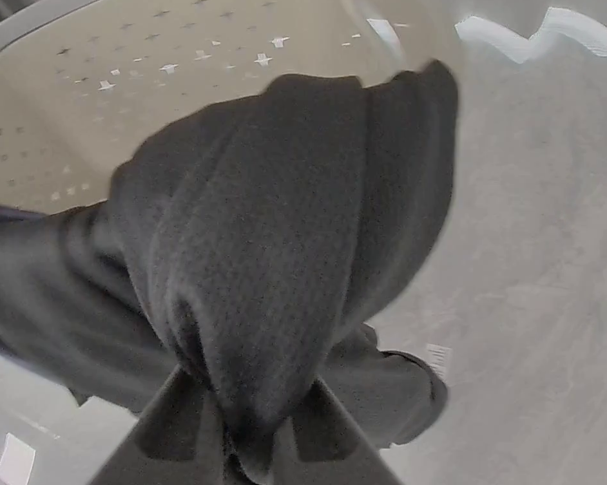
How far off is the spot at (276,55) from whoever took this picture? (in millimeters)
288 mm or so.
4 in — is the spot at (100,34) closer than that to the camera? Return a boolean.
False
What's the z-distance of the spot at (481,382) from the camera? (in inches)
Approximately 13.7 in.
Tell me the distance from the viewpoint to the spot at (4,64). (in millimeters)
217 mm, roughly.
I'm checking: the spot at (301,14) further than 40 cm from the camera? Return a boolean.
False
